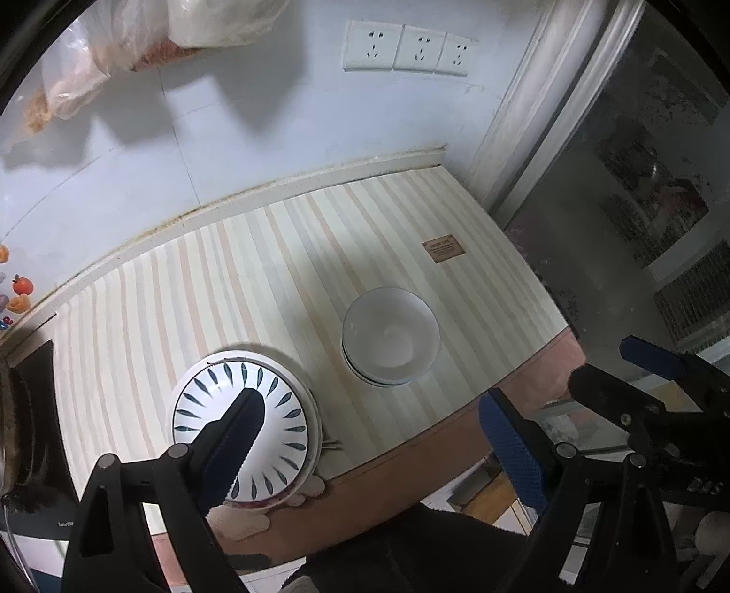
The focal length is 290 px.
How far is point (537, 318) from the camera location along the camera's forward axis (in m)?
0.51

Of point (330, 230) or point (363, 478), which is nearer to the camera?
point (363, 478)

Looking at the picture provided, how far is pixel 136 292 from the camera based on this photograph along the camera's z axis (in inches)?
16.27

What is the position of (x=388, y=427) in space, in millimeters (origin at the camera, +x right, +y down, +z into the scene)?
(34, 189, 382)

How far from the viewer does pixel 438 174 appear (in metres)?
0.67

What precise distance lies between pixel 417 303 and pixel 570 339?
400 millimetres

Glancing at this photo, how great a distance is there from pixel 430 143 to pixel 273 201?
0.40 meters

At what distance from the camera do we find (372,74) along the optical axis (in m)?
0.39

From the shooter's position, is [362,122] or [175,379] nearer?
[175,379]

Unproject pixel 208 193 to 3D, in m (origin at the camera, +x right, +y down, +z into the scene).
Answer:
(-0.292, -0.195, 0.454)

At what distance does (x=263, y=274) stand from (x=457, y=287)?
34.9 cm

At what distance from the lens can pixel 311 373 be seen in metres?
0.41

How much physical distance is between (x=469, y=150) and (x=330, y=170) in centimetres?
38.0

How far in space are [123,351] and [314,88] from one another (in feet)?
1.80

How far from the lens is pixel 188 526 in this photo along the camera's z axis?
0.04 metres

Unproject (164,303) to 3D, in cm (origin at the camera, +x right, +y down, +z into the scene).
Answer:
(-35.4, 0.7, 41.5)

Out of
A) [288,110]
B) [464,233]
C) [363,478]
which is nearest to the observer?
[363,478]

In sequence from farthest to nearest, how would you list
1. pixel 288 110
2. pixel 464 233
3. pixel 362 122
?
1. pixel 464 233
2. pixel 362 122
3. pixel 288 110

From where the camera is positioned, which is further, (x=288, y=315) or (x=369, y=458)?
(x=288, y=315)

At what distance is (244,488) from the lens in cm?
27.7

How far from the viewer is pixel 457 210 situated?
24.24 inches

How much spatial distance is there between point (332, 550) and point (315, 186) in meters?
0.65

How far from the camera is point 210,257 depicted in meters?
0.47
